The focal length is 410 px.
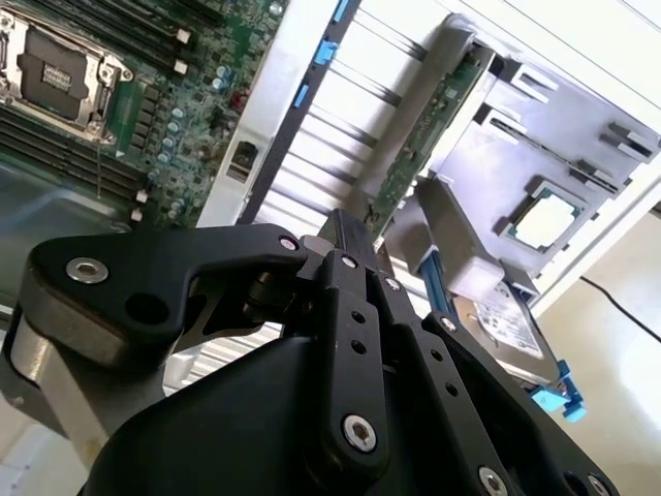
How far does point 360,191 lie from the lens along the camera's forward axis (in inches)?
14.78

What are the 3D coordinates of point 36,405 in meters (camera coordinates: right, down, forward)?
(-0.053, 0.029, 0.073)

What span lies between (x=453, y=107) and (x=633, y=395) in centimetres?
214.2

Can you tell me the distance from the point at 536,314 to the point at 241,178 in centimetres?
39.5

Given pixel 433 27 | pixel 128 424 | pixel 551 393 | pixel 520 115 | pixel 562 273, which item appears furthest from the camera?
pixel 562 273

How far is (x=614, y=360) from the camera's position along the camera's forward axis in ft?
5.55

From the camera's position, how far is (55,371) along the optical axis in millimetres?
66

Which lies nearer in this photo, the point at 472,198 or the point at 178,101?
the point at 178,101

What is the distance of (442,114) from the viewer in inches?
11.12

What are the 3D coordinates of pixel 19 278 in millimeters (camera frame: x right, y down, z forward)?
(-200, 20, 260)

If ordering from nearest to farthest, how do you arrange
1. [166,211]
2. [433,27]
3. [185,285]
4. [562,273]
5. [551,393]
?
1. [185,285]
2. [551,393]
3. [433,27]
4. [166,211]
5. [562,273]

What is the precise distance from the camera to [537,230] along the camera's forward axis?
14.85 inches

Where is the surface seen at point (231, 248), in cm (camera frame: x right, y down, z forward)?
(-2.3, 0.0, 9.7)

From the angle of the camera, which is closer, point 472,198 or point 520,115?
point 520,115

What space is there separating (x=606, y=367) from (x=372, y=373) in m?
2.07

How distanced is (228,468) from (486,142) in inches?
13.79

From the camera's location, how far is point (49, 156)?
0.34m

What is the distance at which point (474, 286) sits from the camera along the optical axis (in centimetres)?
25.9

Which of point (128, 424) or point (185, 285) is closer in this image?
point (128, 424)

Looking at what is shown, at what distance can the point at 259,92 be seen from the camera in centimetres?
17.2

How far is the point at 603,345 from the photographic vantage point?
1647 mm

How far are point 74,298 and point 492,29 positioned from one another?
0.34m

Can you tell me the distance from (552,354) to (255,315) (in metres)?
0.31
